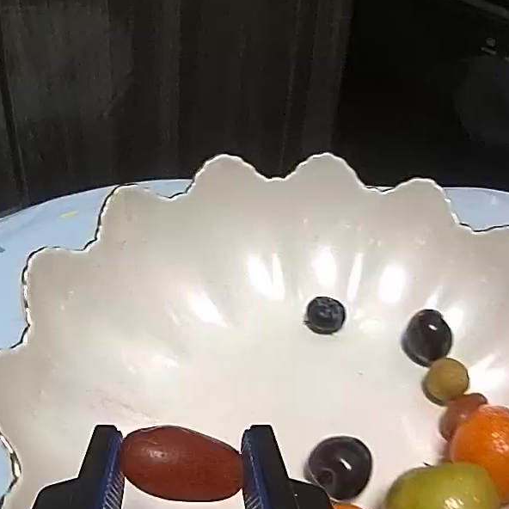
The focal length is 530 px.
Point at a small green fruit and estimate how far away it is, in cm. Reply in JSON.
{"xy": [447, 380], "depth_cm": 23.5}
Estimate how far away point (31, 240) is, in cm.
33.6
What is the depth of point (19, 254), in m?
0.33
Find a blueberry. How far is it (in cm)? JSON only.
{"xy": [325, 315], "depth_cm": 27.2}
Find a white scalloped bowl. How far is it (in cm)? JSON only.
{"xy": [189, 272], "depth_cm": 27.5}
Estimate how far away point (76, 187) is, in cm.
48.3
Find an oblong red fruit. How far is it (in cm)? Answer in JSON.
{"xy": [180, 475], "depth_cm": 11.0}
